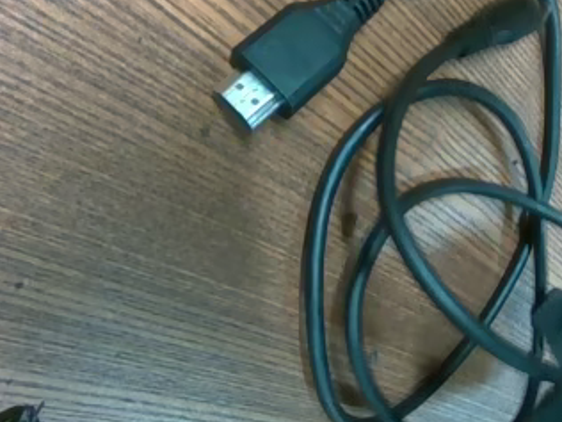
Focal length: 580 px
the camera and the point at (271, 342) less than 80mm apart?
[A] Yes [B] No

B

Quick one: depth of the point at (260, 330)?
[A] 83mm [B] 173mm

B

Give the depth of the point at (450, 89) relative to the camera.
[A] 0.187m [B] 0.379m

A

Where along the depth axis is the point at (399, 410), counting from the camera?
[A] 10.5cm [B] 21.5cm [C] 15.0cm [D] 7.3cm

B

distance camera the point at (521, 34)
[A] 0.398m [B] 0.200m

B

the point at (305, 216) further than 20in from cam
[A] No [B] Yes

A

